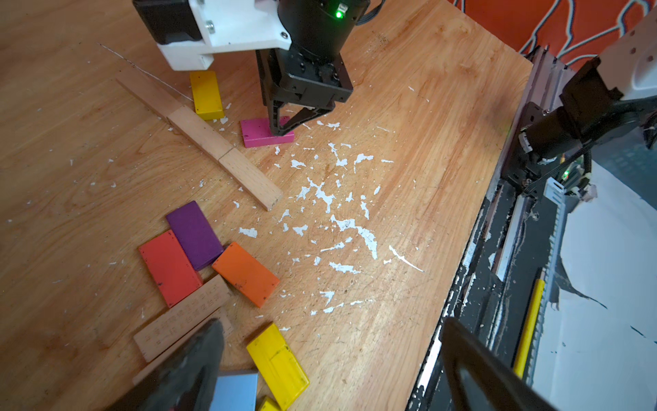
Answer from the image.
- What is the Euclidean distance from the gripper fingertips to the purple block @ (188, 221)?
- About 199mm from the purple block @ (188, 221).
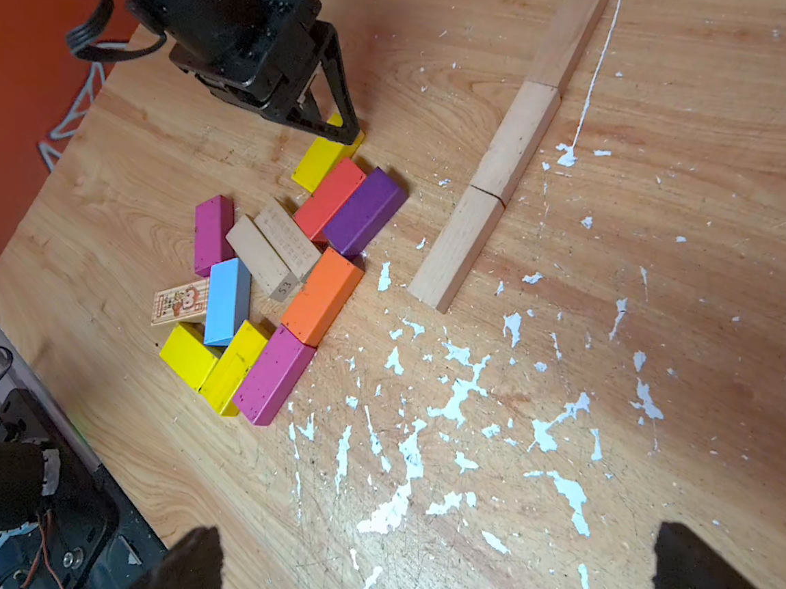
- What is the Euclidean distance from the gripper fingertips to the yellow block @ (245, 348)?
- About 273mm from the yellow block @ (245, 348).
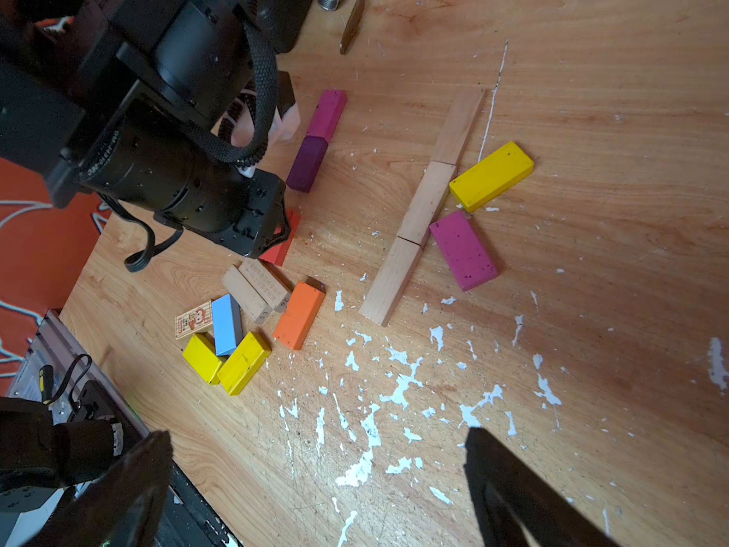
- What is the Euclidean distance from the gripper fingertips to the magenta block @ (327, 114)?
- About 358mm from the magenta block @ (327, 114).
